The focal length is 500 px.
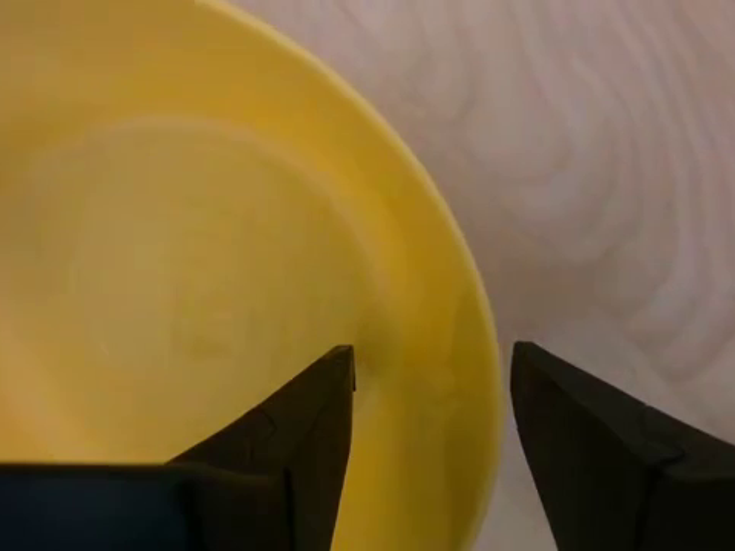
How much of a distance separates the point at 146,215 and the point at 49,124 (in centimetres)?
2.7

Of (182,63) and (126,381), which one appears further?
(126,381)

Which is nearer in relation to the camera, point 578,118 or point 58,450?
point 578,118

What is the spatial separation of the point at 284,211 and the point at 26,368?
0.077 meters

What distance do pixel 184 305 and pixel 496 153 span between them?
0.080 metres

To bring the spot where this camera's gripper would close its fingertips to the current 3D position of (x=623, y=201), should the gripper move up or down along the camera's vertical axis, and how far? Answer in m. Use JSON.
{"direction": "up", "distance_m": 0.035}

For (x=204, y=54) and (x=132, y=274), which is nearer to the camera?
(x=204, y=54)

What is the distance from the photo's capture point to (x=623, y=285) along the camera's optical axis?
4.33 inches

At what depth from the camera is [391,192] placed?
102 millimetres

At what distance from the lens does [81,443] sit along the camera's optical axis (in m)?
0.126

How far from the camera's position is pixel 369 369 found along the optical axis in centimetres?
11.7

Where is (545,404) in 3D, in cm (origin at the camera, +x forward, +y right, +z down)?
(8.5, 3.1, 2.3)

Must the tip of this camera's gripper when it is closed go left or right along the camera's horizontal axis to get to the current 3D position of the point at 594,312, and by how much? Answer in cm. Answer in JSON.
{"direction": "right", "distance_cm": 3.9}

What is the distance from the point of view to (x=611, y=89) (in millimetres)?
101

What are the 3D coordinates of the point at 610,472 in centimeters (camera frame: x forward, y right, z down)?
(6.6, 3.3, 2.7)

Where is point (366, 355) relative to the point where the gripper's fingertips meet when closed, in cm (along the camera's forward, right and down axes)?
(0.8, -1.4, 0.0)

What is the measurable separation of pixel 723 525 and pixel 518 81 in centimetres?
8.5

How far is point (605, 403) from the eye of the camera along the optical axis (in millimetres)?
73

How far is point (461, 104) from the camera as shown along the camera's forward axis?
0.103 meters

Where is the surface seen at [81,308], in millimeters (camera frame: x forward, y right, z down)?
(120, -69, 8)

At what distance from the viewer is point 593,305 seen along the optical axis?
0.365ft

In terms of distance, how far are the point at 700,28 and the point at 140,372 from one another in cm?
14.7

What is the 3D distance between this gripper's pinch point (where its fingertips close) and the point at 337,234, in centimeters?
3.5

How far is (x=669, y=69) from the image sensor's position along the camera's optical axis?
100mm

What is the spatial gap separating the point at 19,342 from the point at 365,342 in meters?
0.085
